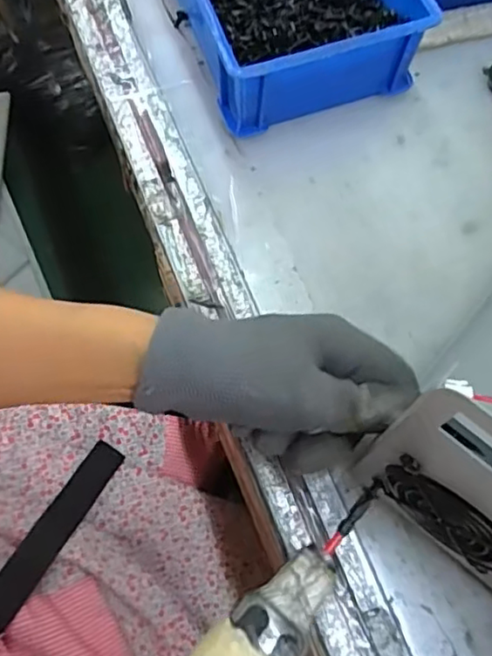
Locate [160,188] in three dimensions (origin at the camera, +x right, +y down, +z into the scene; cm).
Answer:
(-5.8, -9.3, 41.2)

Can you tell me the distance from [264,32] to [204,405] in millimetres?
257

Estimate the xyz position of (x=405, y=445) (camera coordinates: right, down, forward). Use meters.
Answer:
(0.066, 0.049, 0.255)

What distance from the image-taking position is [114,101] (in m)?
0.440

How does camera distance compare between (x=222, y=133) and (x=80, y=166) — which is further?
(x=80, y=166)

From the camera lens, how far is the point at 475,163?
0.428m

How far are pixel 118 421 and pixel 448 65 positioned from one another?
0.369 meters

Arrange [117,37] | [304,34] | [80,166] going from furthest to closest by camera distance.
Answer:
[80,166]
[117,37]
[304,34]

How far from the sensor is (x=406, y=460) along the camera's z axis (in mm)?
254

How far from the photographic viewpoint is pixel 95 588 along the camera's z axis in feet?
1.323

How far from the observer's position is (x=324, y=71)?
401 mm

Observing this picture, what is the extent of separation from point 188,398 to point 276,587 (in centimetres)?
9.6

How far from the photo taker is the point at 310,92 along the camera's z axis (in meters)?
0.422

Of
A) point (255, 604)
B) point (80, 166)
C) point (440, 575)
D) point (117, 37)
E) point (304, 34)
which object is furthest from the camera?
point (80, 166)

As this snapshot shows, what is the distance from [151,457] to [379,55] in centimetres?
33.4

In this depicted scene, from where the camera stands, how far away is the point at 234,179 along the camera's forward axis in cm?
41.8

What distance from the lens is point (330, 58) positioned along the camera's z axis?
39.0 centimetres

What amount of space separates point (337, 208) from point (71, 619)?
316 millimetres

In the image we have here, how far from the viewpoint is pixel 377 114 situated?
44.2cm

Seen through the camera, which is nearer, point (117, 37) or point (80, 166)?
point (117, 37)

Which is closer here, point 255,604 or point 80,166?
point 255,604

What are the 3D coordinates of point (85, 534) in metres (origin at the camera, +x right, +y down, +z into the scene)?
(-0.109, 0.140, 0.414)

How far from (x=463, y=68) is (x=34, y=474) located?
43.0 centimetres
